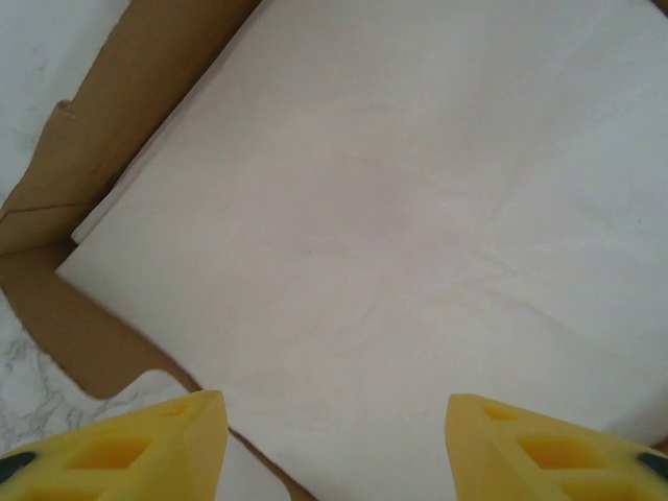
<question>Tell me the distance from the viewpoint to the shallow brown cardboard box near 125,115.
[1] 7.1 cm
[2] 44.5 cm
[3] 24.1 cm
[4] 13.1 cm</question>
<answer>4</answer>
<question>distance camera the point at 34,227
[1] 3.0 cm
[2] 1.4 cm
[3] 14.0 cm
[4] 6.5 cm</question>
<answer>3</answer>
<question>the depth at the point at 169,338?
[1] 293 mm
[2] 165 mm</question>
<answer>2</answer>
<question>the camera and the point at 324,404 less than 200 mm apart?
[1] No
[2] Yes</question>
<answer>2</answer>
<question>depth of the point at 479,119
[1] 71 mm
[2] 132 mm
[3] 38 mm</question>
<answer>2</answer>
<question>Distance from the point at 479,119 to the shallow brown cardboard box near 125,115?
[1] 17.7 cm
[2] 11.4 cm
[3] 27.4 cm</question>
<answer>2</answer>
